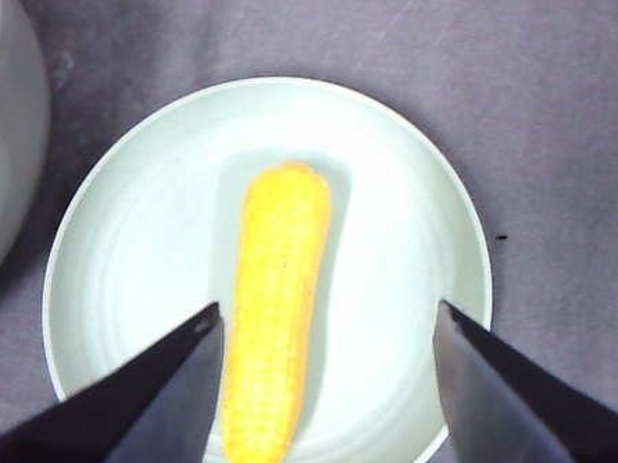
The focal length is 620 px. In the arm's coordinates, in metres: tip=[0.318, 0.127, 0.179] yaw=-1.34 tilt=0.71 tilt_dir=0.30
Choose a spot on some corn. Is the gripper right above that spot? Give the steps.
Corn: pixel (286, 212)
Where the gripper would land: (346, 372)
Offset right in the picture: about -0.025 m
Offset up in the picture: about 0.063 m
Picture right, in the arm's axes = (cos(yaw), sin(yaw)) = (cos(-1.34), sin(-1.34)) = (0.229, -0.973)
Picture up, in the arm's axes = (-sin(yaw), cos(yaw)) = (0.973, 0.229)
Move = offset right * picture right + offset up * picture up = -0.025 * (0.229, -0.973) + 0.063 * (0.973, 0.229) = (0.056, 0.039) m
New position = tip + move = (0.318, 0.127) + (0.056, 0.039) = (0.374, 0.166) m
Distance to move = sqrt(0.056^2 + 0.039^2) = 0.068 m
Lined up (within 0.02 m)? 0.068 >= 0.02, so no
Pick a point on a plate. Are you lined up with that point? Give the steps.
Plate: pixel (147, 237)
Where the gripper would land: (346, 372)
Offset right in the picture: about -0.097 m
Offset up in the picture: about 0.063 m
Picture right, in the arm's axes = (cos(yaw), sin(yaw)) = (cos(-1.34), sin(-1.34)) = (0.229, -0.973)
Picture up, in the arm's axes = (-sin(yaw), cos(yaw)) = (0.973, 0.229)
Move = offset right * picture right + offset up * picture up = -0.097 * (0.229, -0.973) + 0.063 * (0.973, 0.229) = (0.039, 0.109) m
New position = tip + move = (0.318, 0.127) + (0.039, 0.109) = (0.357, 0.236) m
Distance to move = sqrt(0.039^2 + 0.109^2) = 0.116 m
Lined up (within 0.02 m)? 0.116 >= 0.02, so no
